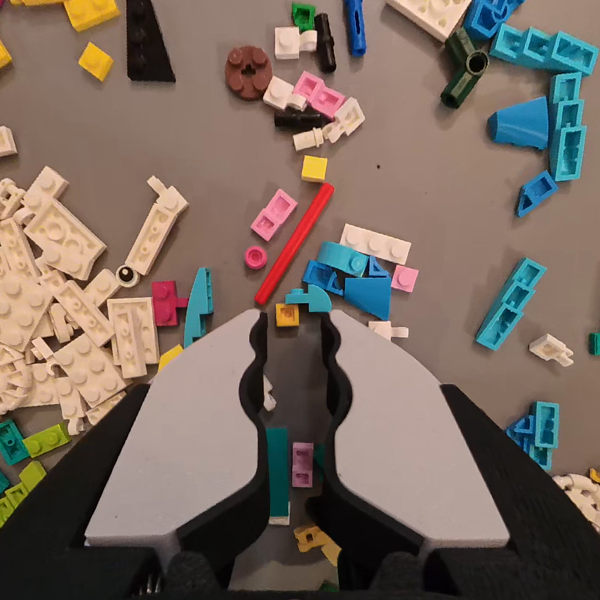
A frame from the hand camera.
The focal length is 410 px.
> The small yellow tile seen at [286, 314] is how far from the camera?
14.7 cm.
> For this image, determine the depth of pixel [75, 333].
15.1 cm.
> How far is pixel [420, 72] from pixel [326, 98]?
3.3 cm.
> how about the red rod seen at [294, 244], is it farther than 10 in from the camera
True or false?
False.
